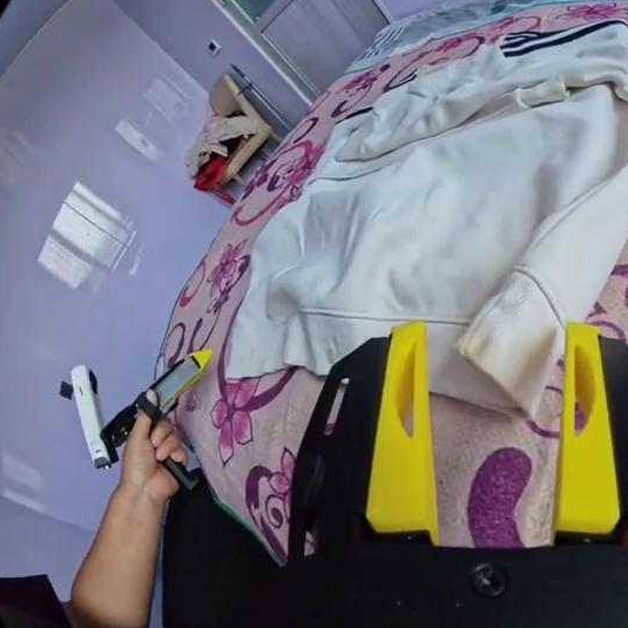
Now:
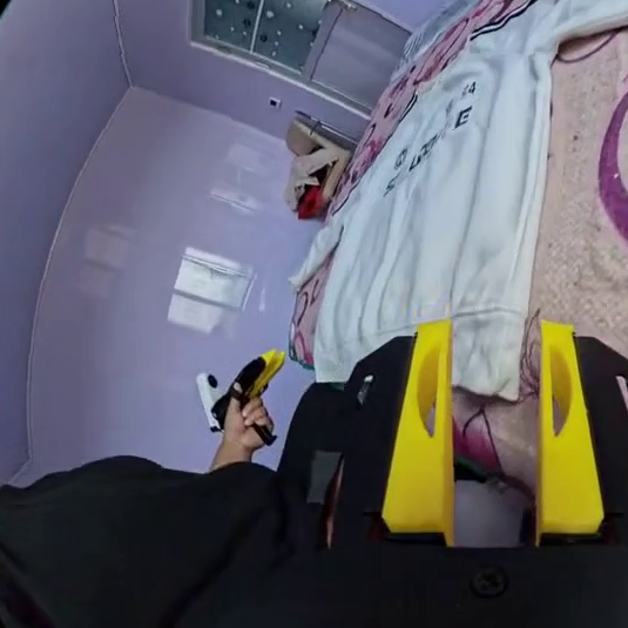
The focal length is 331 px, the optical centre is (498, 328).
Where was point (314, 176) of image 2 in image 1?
[224, 145]
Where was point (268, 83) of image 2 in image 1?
[216, 23]
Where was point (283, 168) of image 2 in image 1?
[195, 123]
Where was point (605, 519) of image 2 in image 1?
on the gripper
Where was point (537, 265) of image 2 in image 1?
out of view
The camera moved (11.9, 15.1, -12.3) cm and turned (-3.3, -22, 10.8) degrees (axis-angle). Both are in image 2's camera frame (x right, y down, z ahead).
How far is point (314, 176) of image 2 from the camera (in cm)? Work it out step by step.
Same point in image 1: (224, 145)
Lens distortion: too large to triangulate
Estimated depth: about 191.8 cm
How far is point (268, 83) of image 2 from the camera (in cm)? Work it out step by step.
Same point in image 1: (216, 23)
Lens distortion: too large to triangulate
Estimated depth: about 142.6 cm
